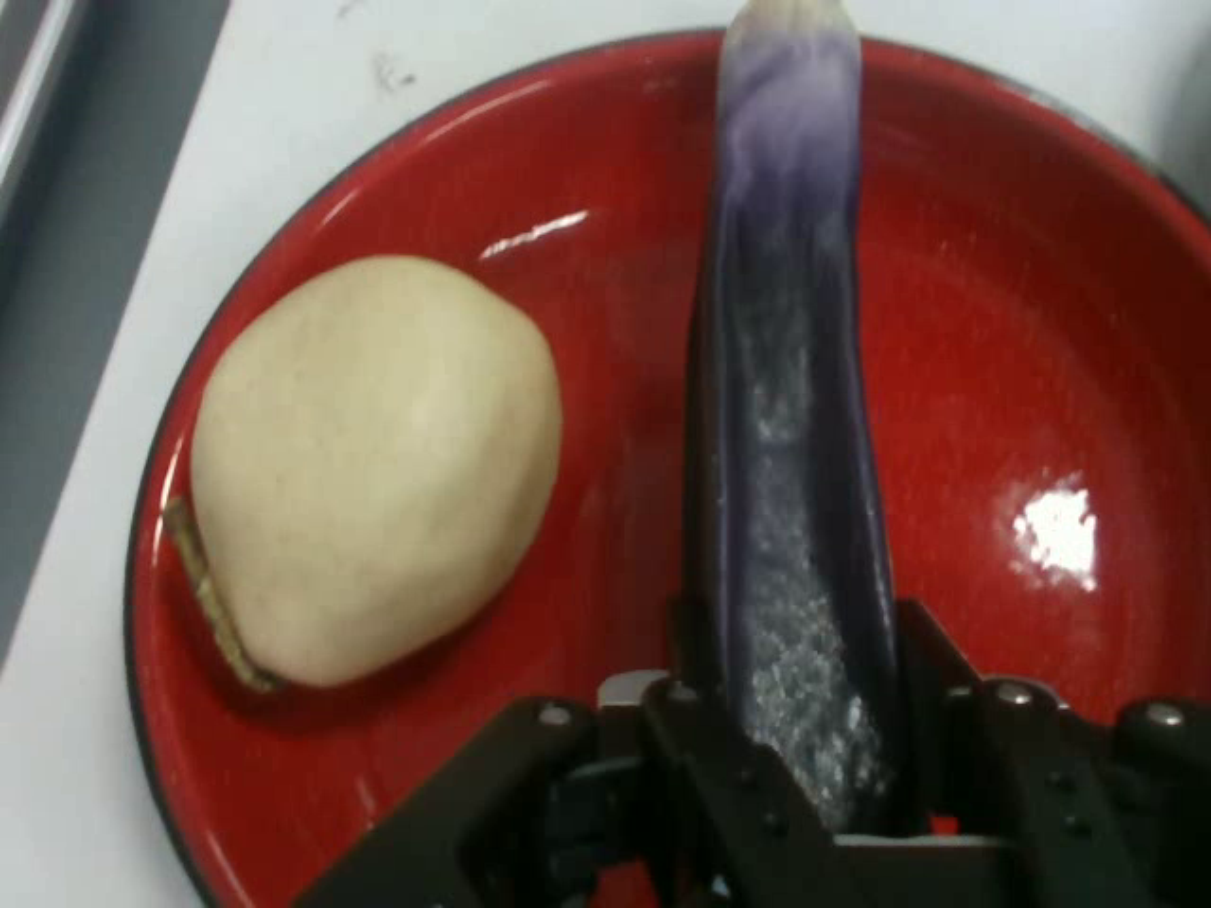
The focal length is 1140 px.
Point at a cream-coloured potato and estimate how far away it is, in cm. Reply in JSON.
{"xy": [375, 494], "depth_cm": 21.1}
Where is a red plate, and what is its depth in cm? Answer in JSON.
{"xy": [1060, 322], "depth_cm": 26.2}
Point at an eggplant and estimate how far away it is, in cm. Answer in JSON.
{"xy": [791, 475], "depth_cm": 18.6}
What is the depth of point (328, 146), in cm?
32.2
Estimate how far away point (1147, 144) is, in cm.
28.6
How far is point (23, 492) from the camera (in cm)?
29.5
